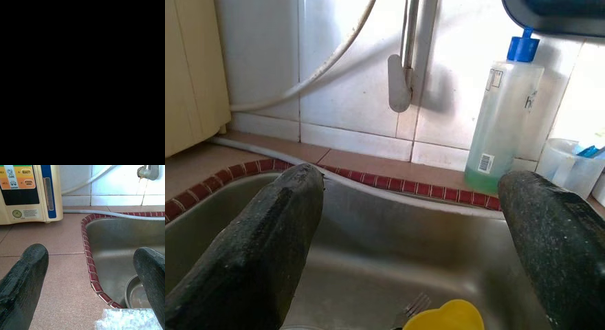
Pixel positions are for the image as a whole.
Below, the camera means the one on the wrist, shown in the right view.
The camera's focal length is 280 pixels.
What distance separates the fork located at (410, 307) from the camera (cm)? 37.8 cm.
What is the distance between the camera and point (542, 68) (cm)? 33.2 cm.
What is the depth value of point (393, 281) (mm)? 406 mm.
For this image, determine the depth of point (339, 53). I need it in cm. 37.2 cm.
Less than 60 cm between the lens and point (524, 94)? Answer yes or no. Yes.
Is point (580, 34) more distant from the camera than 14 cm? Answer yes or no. Yes.
